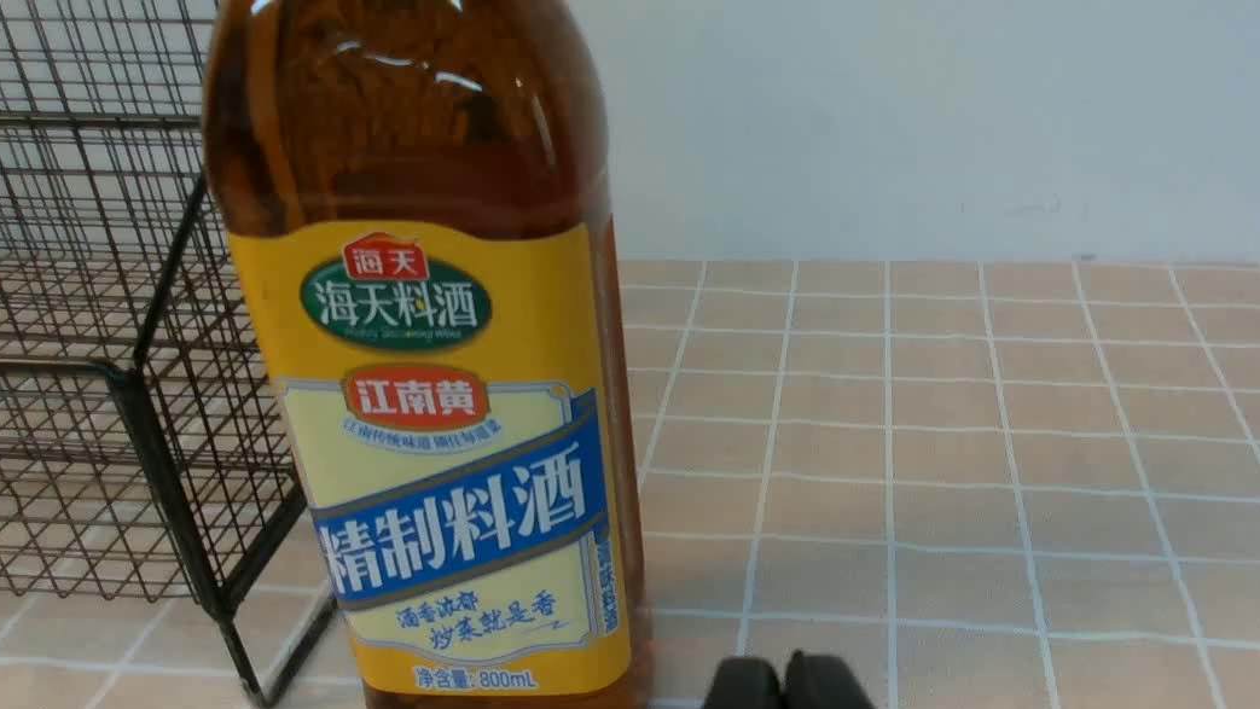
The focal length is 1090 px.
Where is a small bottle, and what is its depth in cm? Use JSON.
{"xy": [404, 125], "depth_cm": 19.7}
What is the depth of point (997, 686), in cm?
33.4
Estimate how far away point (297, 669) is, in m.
0.344
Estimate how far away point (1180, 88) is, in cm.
52.1
